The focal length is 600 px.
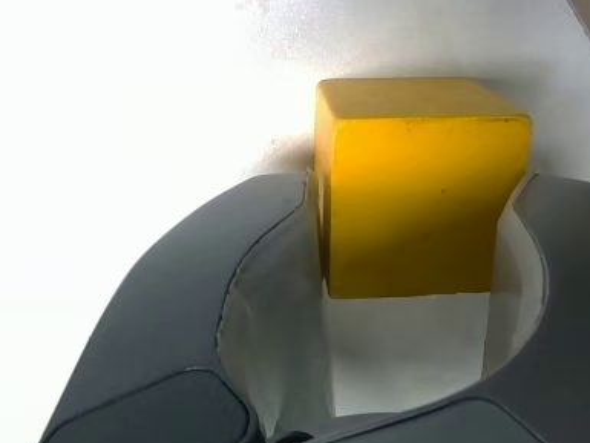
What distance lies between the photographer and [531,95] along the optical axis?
0.16 m

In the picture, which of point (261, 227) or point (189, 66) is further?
point (189, 66)

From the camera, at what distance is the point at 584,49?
0.15 metres

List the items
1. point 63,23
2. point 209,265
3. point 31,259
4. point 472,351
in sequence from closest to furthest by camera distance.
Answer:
point 209,265
point 63,23
point 31,259
point 472,351

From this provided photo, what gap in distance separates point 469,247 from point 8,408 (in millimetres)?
151

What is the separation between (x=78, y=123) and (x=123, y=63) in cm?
1.9

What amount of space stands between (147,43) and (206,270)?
0.08 metres

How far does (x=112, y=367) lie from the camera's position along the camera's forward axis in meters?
0.08

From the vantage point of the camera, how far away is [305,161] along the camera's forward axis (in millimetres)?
160

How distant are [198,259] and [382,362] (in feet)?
0.36

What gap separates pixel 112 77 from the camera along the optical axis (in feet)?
0.49

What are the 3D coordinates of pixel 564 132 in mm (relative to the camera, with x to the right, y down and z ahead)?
(74, -24, 161)

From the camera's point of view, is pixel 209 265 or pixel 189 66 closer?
pixel 209 265

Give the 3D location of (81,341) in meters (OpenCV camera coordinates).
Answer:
(-0.063, 0.035, 0.178)

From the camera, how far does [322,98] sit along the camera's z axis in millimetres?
133

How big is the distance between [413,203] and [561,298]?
0.04 m

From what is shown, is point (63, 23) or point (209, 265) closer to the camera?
point (209, 265)

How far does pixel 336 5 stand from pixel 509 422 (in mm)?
112

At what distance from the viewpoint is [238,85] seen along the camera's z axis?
0.495ft

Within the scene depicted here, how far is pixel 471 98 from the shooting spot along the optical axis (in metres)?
0.12

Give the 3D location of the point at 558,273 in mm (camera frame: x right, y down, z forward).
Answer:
(35, 7, 79)

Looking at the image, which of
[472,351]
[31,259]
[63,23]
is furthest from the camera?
[472,351]

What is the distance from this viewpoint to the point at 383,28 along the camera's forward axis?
0.15 meters
